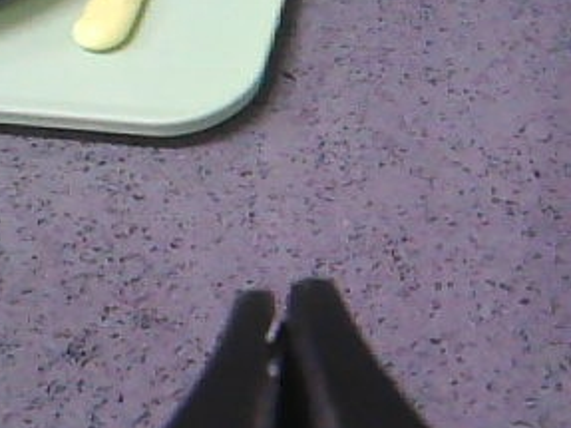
Prompt: What's the additional depth of the surface at (285, 20) compared with the surface at (414, 160), in millimeters?
Response: Roughly 54 millimeters.

Prompt: Give an estimate of the distance between the surface at (414, 160) and the surface at (317, 16). [millimeters]
Response: My estimate is 88 millimeters.

Prompt: In this picture, how far from the camera is the surface at (32, 202), in millimeters?
Response: 331 millimeters or so.

Prompt: Would you say the surface at (526, 148) or the surface at (90, 371) is farther from the camera?
Response: The surface at (526, 148), I'd say.

Prompt: If you measured from the camera, would the surface at (434, 180) or the surface at (317, 16) be closer?
Response: The surface at (434, 180) is closer.

Prompt: If you stretched a string from the surface at (32, 202) straight to the surface at (434, 180), how long would it be, in millimeters?
Response: roughly 135 millimeters

